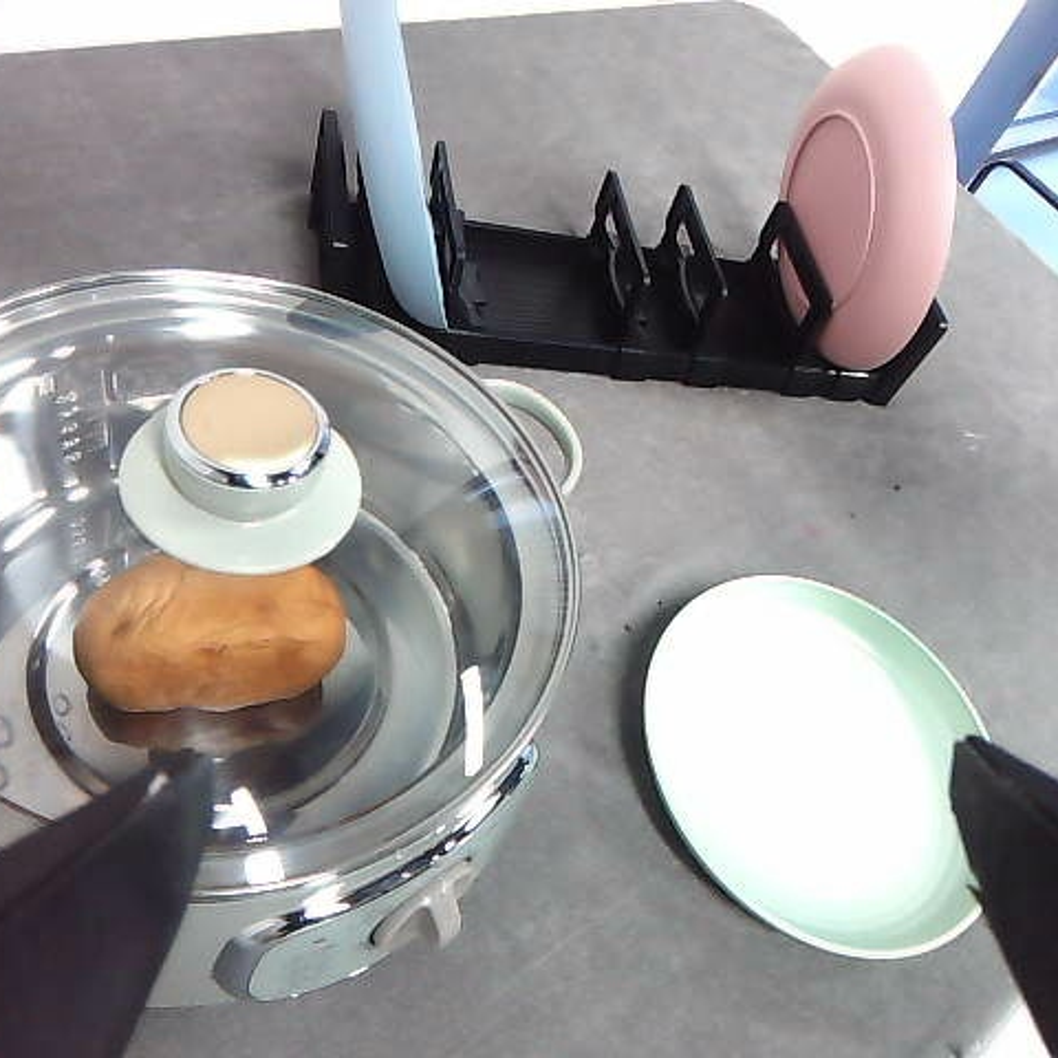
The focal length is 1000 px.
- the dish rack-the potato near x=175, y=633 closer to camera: The potato
